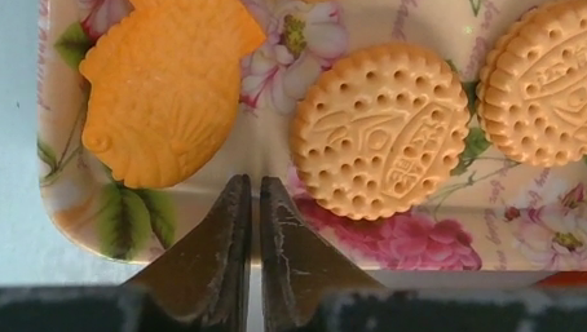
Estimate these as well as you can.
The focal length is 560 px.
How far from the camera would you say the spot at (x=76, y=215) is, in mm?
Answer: 135mm.
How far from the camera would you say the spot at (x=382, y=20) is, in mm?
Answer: 139mm.
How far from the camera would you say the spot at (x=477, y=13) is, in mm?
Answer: 145mm.
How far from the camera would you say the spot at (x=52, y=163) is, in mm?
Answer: 127mm.
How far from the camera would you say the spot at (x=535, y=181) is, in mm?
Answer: 177mm.
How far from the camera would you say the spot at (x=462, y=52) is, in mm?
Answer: 149mm.
